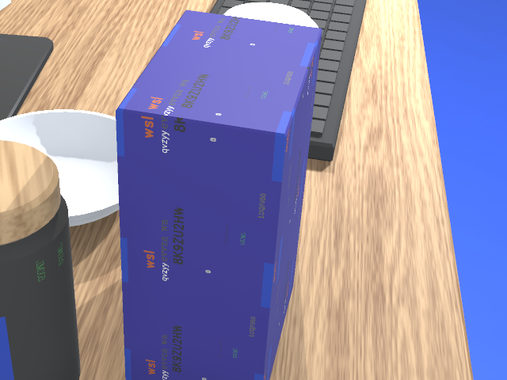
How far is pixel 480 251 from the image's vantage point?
1784 millimetres

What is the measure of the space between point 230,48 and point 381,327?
0.175 metres

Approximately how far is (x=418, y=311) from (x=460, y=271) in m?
1.314

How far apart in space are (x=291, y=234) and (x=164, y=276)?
71mm

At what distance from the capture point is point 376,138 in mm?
604

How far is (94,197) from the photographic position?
51.8 cm

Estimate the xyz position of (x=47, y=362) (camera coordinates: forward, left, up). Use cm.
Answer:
(36.1, 8.7, -7.3)

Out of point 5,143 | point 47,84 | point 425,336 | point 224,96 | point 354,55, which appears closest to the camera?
point 224,96

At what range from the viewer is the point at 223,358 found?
14.59 inches

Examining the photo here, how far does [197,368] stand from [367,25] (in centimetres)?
46.8

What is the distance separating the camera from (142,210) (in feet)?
1.096

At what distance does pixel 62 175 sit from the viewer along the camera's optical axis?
536mm

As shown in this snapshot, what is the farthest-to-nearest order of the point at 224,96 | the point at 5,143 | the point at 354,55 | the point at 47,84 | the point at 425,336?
the point at 354,55 → the point at 47,84 → the point at 425,336 → the point at 5,143 → the point at 224,96

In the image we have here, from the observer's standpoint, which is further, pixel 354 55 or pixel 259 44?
pixel 354 55

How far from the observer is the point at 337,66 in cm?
65.6

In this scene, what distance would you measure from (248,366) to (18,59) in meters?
0.378

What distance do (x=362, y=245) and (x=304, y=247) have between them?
0.114ft

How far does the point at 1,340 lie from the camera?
342mm

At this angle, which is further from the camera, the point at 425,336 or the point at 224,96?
the point at 425,336

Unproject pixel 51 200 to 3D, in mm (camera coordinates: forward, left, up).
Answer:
(330, 78, -4)

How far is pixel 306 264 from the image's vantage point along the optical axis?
1.589 feet

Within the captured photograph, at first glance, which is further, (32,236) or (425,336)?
(425,336)

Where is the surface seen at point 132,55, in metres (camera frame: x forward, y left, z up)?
(0.690, 0.098, 0.109)
